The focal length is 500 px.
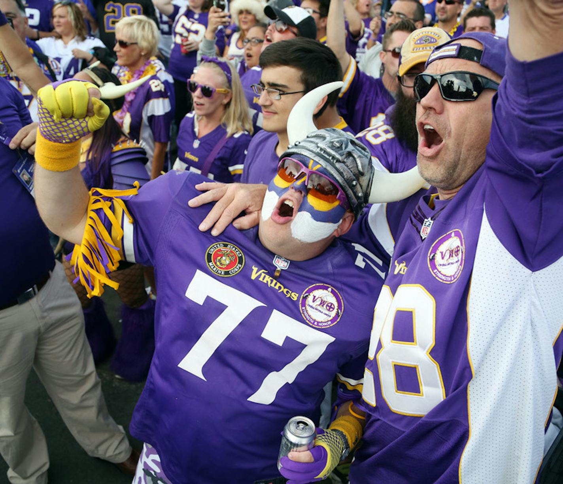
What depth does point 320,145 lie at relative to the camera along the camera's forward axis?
1791 millimetres

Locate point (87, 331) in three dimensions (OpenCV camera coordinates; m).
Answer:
(-1.54, 0.71, 3.99)

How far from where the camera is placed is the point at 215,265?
1.89 m

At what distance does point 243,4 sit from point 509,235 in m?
5.81

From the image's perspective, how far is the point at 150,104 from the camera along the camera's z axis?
5.10m

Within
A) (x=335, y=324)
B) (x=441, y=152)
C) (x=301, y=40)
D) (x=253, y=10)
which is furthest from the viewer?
(x=253, y=10)

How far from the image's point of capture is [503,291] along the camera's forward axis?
52.2 inches

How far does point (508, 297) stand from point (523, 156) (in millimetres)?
373

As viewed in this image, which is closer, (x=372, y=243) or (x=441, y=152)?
(x=441, y=152)

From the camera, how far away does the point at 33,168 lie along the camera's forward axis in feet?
8.57

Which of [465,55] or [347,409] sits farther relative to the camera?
[347,409]

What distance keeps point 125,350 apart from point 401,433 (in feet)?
9.20

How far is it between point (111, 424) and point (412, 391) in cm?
225

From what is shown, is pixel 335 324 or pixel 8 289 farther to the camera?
pixel 8 289

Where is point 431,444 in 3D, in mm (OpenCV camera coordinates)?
(460, 621, 1539)

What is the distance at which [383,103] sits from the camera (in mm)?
4281

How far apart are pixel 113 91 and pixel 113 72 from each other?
4.49 metres

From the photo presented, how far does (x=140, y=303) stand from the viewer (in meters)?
3.93

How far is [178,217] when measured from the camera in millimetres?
1931

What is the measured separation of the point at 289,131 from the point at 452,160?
73cm

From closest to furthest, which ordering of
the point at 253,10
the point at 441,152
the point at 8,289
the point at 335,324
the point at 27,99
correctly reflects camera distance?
the point at 441,152, the point at 335,324, the point at 8,289, the point at 27,99, the point at 253,10

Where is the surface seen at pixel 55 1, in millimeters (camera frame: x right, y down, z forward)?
(-3140, -3355, 7008)

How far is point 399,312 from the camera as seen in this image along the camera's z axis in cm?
154
